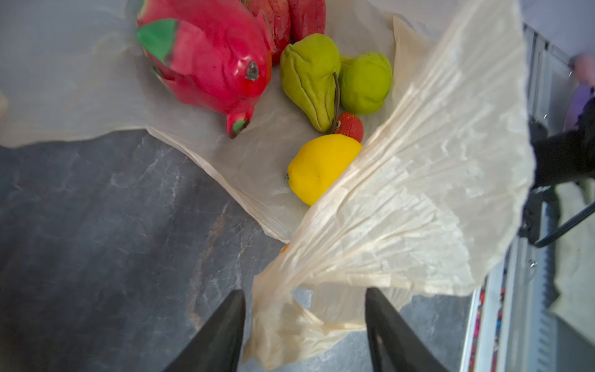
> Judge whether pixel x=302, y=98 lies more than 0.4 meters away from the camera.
no
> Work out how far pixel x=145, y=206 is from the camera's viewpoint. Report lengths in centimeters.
19.5
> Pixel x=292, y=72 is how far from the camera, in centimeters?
21.6
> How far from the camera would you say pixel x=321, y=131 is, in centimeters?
24.4
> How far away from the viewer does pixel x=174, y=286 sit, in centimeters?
18.6
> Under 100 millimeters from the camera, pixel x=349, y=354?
no
